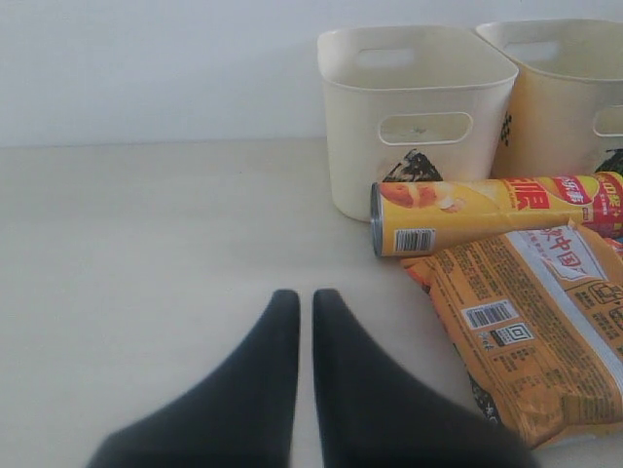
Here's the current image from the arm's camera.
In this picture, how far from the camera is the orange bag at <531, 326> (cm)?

30.4 centimeters.

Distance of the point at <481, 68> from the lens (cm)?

50.7 centimeters.

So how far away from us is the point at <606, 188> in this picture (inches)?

15.6 inches.

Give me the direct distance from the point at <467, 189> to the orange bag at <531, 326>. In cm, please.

13.7 centimeters.

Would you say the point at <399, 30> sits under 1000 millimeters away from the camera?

Yes.

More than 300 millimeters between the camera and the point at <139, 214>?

Yes.

